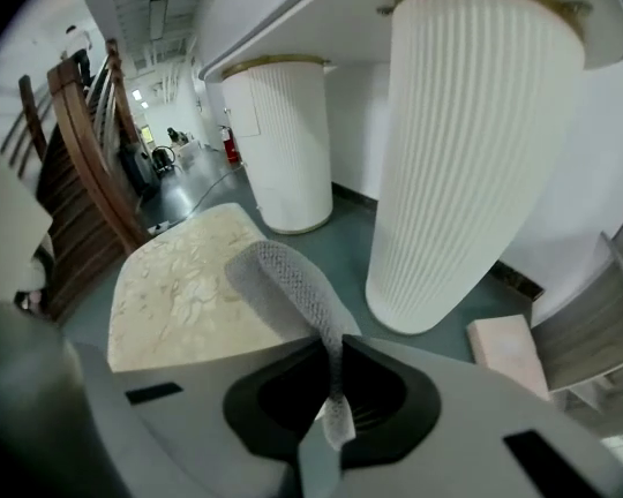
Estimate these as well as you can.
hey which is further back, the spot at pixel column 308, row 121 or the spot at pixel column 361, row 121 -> The spot at pixel column 361, row 121.
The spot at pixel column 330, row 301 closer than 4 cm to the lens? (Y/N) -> N.
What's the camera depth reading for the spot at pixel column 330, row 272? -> 69.7 cm.
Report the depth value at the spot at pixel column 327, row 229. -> 88.6 cm.
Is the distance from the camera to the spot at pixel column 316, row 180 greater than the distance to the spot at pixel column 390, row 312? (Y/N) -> Y.
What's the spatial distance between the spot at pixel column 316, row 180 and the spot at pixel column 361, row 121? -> 35.9 cm.
